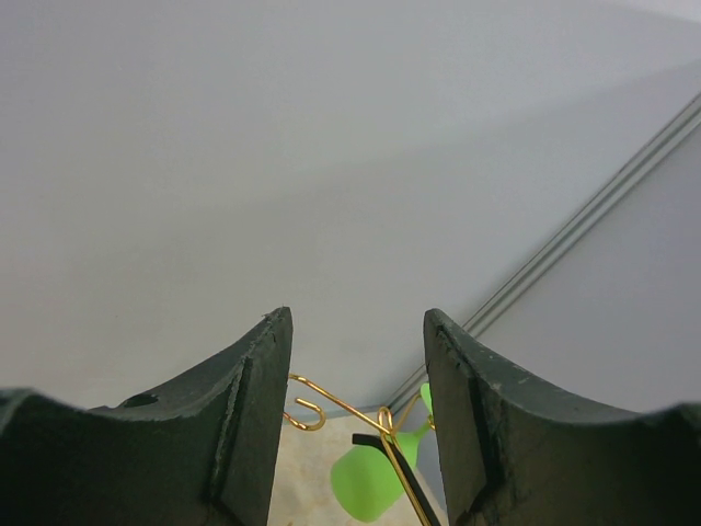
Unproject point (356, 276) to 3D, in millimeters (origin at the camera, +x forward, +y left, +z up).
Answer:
(569, 0, -17)

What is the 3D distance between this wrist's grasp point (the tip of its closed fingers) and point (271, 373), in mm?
44

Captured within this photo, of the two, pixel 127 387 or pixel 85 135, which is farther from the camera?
pixel 127 387

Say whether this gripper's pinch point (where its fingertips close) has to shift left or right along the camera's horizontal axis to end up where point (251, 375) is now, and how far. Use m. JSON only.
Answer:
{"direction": "left", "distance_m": 0.024}

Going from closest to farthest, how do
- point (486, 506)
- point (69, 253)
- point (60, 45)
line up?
point (486, 506), point (60, 45), point (69, 253)

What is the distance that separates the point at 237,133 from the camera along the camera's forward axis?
1.127ft

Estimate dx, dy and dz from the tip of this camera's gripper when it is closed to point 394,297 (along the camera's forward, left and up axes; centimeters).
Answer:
(50.9, -5.8, -3.3)

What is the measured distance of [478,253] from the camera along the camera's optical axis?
2.281 feet

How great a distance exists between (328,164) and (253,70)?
0.120m

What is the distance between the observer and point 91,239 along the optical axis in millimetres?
347

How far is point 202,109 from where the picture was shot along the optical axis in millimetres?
316

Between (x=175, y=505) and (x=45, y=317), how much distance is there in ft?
1.313

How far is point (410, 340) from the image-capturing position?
792 mm

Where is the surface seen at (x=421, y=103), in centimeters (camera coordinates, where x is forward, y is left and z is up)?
(41.4, -6.3, 15.5)

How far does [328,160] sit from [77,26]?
0.215 m

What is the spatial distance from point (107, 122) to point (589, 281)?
0.765m

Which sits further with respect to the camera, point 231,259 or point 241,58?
point 231,259

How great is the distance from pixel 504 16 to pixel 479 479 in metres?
0.422

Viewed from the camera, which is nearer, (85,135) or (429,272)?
(85,135)

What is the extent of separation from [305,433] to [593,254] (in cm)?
59.8

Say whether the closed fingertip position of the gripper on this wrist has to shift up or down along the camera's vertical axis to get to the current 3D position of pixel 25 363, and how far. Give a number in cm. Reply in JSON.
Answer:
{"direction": "down", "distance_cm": 7.5}

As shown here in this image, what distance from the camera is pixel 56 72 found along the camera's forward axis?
0.258 metres

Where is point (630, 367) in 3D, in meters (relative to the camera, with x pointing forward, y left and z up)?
(0.700, -0.453, -0.172)

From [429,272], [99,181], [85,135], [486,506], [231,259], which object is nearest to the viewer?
[486,506]

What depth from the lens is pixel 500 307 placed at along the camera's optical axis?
2.763 feet

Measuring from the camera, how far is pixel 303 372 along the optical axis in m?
0.672

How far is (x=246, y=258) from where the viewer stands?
44.6cm
